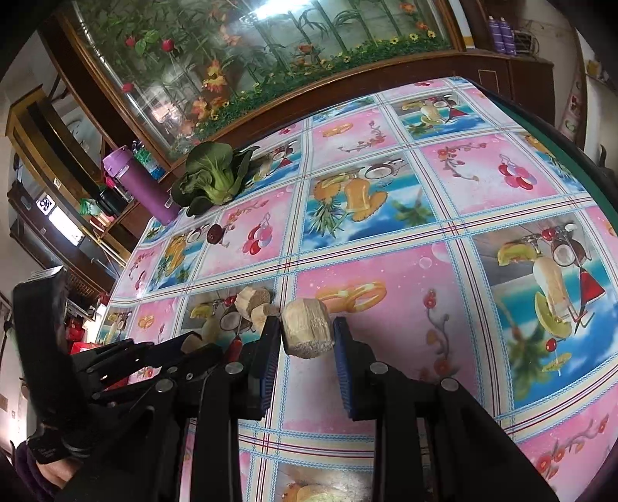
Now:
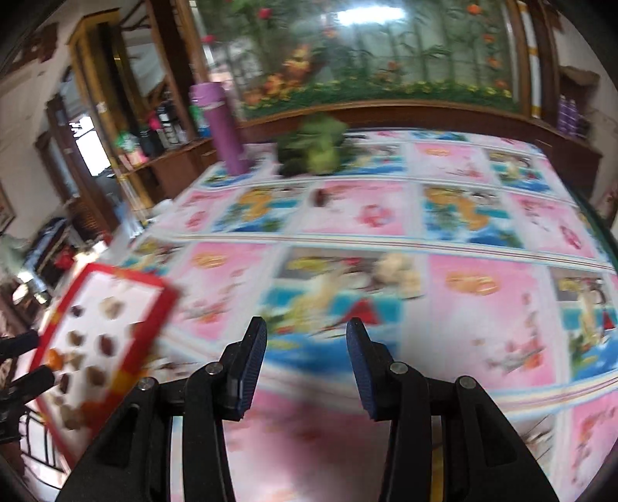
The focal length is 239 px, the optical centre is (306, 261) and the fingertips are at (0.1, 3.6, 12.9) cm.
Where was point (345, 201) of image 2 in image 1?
[236, 230]
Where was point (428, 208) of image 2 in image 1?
[311, 209]
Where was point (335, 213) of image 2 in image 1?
[226, 248]
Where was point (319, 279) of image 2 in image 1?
[206, 326]
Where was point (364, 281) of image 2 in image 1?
[237, 321]
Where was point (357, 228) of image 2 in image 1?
[239, 259]
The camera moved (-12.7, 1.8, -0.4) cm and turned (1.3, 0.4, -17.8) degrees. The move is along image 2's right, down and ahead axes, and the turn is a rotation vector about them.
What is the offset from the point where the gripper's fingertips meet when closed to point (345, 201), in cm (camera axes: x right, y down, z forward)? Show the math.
Match in image 1: (236, 230)
Lens distortion: small
Without the rotation = (236, 230) rotated by (-1.3, -0.4, 17.8) degrees = (246, 215)
Disparity in x = 246 − 345 = -99 px
Pixels from centre = 246 − 306 = -60 px
Depth = (focal length × move right − pixels from centre × move ahead) ÷ disparity = (239 × (-12.7) − (-60) × (-0.4)) ÷ (-99) = (-3035.3 − 24) ÷ (-99) = -3059.3 ÷ (-99) = 30.9 cm
Right of the camera ≈ 5.2 cm
Down from the camera ≈ -7.9 cm
Offset = (right, down, depth) − fingertips = (5.2, -7.9, 30.9) − (0.1, 3.6, 12.9) = (5.1, -11.5, 18.0) cm
Would closing now pinch that exact spot? no
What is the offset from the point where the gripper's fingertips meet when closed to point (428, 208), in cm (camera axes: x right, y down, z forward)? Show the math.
Match in image 1: (311, 209)
Lens distortion: too large to triangulate
Depth ≈ 25.4 cm
Right of the camera ≈ 14.6 cm
Down from the camera ≈ -6.3 cm
Offset = (right, down, depth) − fingertips = (14.6, -6.3, 25.4) − (0.1, 3.6, 12.9) = (14.5, -9.9, 12.5) cm
Would closing now pinch that exact spot? no
